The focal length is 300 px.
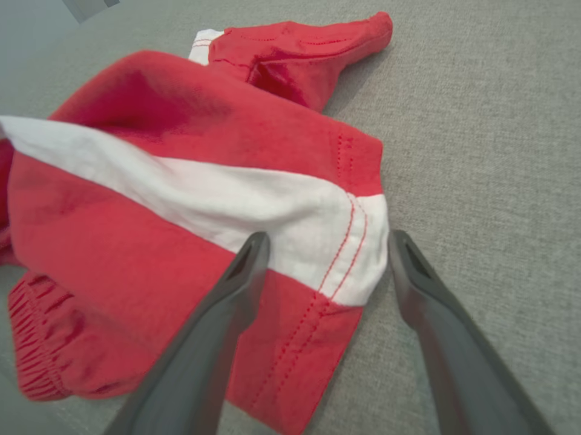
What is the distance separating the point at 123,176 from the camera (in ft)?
0.368

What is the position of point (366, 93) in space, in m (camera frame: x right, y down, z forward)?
(0.042, -0.068, 0.162)

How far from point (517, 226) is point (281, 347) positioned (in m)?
0.095

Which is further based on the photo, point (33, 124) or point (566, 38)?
point (566, 38)

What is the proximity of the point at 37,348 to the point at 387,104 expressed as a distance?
0.189m

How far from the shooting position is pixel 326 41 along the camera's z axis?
0.492ft

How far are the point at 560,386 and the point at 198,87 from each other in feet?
0.491

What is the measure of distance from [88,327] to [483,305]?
0.483 feet

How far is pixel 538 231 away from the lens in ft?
0.331

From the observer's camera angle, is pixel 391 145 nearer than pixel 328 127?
No

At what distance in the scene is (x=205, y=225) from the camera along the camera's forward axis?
10.8 centimetres

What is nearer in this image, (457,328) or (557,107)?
(457,328)

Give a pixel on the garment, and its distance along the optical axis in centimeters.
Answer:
[317, 236], 9.7 centimeters

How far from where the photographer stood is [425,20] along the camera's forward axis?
0.615 ft

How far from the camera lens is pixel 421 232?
0.375ft

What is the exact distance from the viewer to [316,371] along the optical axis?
0.309 ft

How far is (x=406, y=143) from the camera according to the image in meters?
0.137

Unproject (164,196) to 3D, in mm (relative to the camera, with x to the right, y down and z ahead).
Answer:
(-43, -7, 106)
